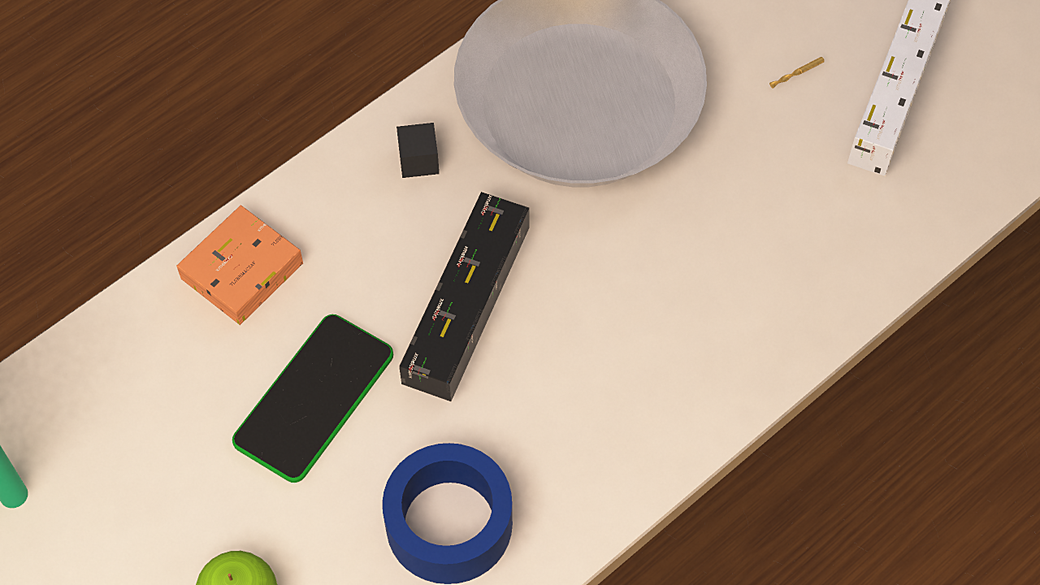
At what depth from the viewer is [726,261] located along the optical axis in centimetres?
167.9

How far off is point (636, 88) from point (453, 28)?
1.081 meters

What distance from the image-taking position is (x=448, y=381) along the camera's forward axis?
62.16 inches

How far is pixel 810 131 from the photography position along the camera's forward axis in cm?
174.8

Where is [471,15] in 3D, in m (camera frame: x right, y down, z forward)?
(-0.075, -0.428, 2.817)

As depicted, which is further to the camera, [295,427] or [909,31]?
[909,31]

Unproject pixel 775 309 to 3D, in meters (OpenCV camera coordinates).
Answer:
(0.232, 0.015, 1.655)

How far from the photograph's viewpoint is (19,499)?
155.5cm

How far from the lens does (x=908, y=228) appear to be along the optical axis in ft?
5.563

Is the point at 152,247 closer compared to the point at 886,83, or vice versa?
the point at 886,83

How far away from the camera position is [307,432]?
1588 millimetres

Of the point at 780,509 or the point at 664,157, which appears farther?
the point at 780,509

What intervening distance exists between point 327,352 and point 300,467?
4.45 inches

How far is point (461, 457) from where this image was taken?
153.3cm

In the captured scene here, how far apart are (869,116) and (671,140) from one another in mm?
186

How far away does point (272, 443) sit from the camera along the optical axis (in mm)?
1583

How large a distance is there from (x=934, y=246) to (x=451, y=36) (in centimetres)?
126.5

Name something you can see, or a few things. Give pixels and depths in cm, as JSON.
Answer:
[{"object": "phone", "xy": [313, 398], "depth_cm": 160.3}, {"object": "box", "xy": [240, 264], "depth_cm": 164.8}]
